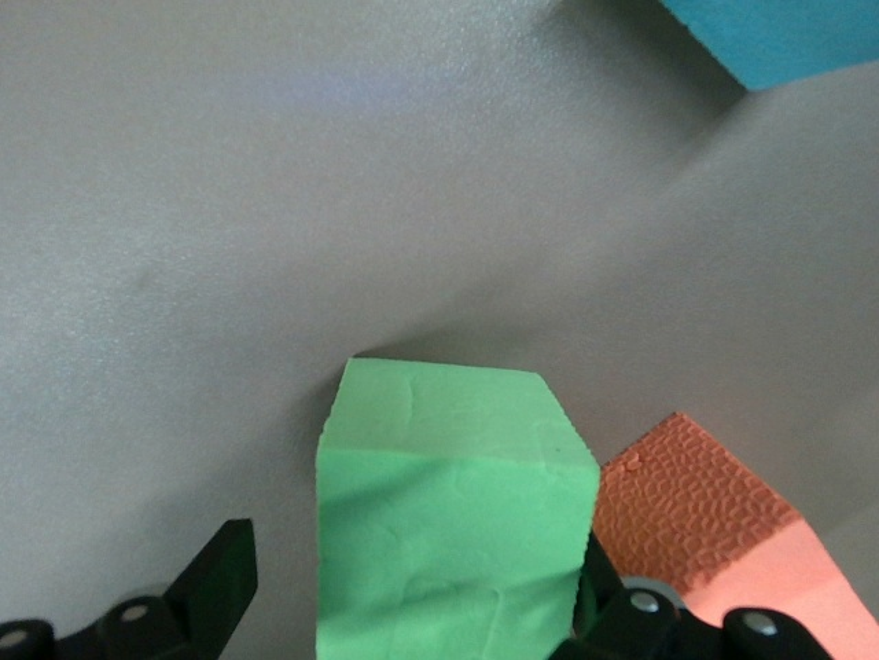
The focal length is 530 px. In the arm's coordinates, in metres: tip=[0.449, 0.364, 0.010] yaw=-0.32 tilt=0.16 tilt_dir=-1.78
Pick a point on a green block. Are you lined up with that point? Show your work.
Green block: pixel (459, 475)
Where the gripper would land: (407, 525)
Offset right in the image ≈ 0.014 m
Offset up in the image ≈ 0.045 m
Image right, in the arm's axes = (cos(yaw), sin(yaw)) = (cos(-0.32), sin(-0.32)) = (0.949, -0.315)
Image up, in the arm's axes = (-sin(yaw), cos(yaw)) = (0.315, 0.949)
Move = offset right × image right + offset up × image up = 0.014 × (0.949, -0.315) + 0.045 × (0.315, 0.949) = (0.027, 0.038) m
Goal = tip + move = (0.449, 0.364) + (0.027, 0.038) = (0.476, 0.402) m
Distance to move = √(0.027² + 0.038²) = 0.047 m
Lined up (within 0.02 m)? 0.047 ≥ 0.02, so no
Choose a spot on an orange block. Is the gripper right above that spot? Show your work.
Orange block: pixel (688, 519)
Where the gripper would land: (407, 525)
Offset right in the image ≈ 0.076 m
Offset up in the image ≈ 0.015 m
Image right, in the arm's axes = (cos(yaw), sin(yaw)) = (cos(-0.32), sin(-0.32)) = (0.949, -0.315)
Image up, in the arm's axes = (-sin(yaw), cos(yaw)) = (0.315, 0.949)
Move = offset right × image right + offset up × image up = 0.076 × (0.949, -0.315) + 0.015 × (0.315, 0.949) = (0.077, -0.010) m
Goal = tip + move = (0.449, 0.364) + (0.077, -0.010) = (0.526, 0.354) m
Distance to move = √(0.077² + (-0.010)²) = 0.078 m
Lined up (within 0.02 m)? 0.078 ≥ 0.02, so no
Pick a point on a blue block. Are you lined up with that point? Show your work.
Blue block: pixel (771, 41)
Where the gripper would land: (407, 525)
Offset right in the image ≈ 0.091 m
Offset up in the image ≈ 0.133 m
Image right, in the arm's axes = (cos(yaw), sin(yaw)) = (cos(-0.32), sin(-0.32)) = (0.949, -0.315)
Image up, in the arm's axes = (-sin(yaw), cos(yaw)) = (0.315, 0.949)
Move = offset right × image right + offset up × image up = 0.091 × (0.949, -0.315) + 0.133 × (0.315, 0.949) = (0.128, 0.098) m
Goal = tip + move = (0.449, 0.364) + (0.128, 0.098) = (0.577, 0.462) m
Distance to move = √(0.128² + 0.098²) = 0.161 m
Lined up (within 0.02 m)? 0.161 ≥ 0.02, so no
